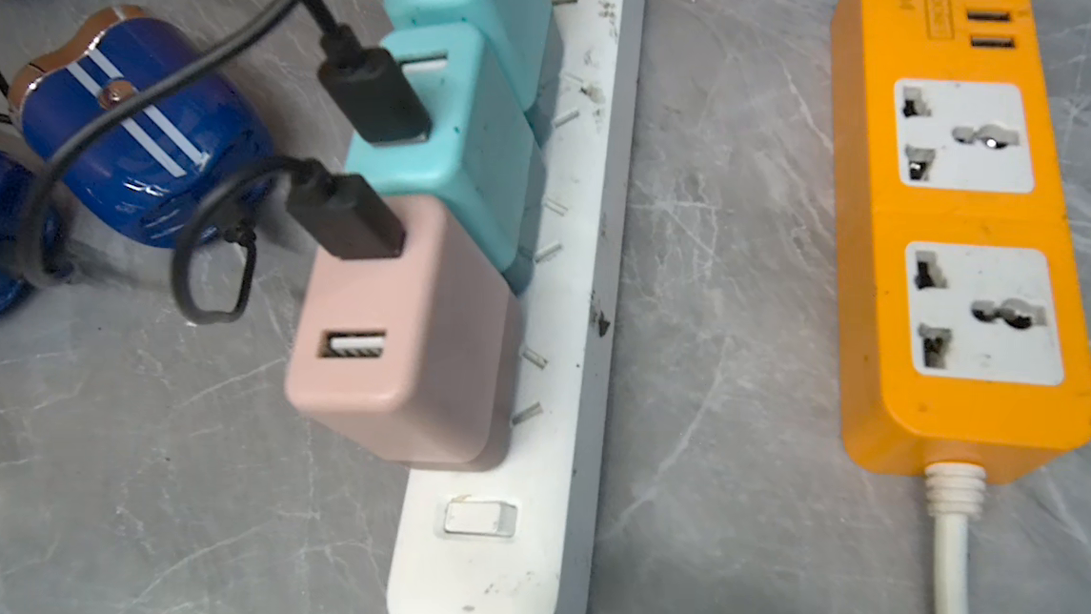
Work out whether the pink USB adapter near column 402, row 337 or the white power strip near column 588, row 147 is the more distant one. The white power strip lies farther out.
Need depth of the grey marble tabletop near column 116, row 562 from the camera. Depth: 17.5 cm.
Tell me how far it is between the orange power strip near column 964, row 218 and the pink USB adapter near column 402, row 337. It comes to 14.0 cm.
